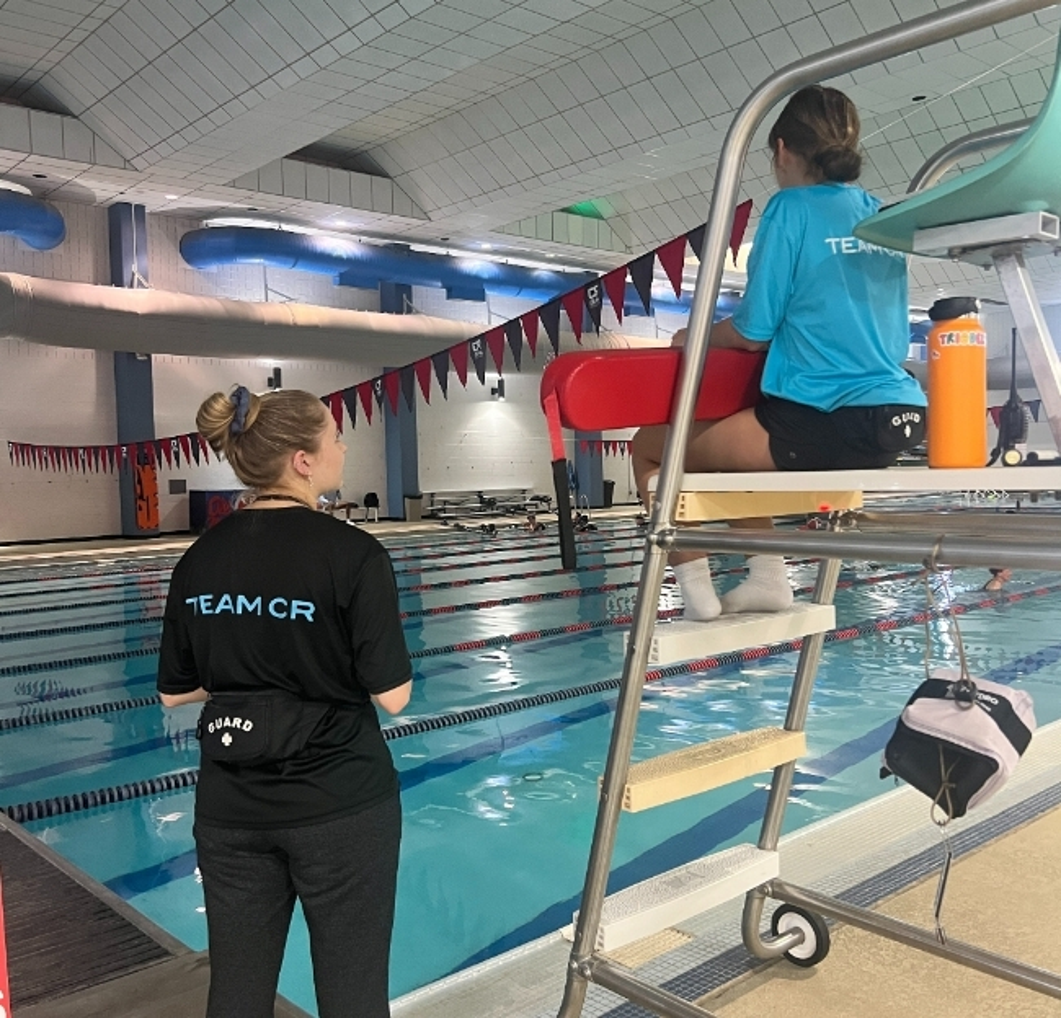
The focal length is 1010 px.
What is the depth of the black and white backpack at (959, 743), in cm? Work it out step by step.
Edge pixels: (1026, 693), (946, 815)
Real size ≈ 23.8 cm
Size in pixels = √((1026 − 946)² + (815 − 693)²) = 146 px
Depth = focal length × real size ÷ size in pixels = 1010 × 23.8 ÷ 146 = 164.6 cm
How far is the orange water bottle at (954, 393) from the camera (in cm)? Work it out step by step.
Edge pixels: (958, 296), (958, 469)
Real size ≈ 24.1 cm
Size in pixels = 469 − 296 = 173 px
Depth = focal length × real size ÷ size in pixels = 1010 × 24.1 ÷ 173 = 140.7 cm
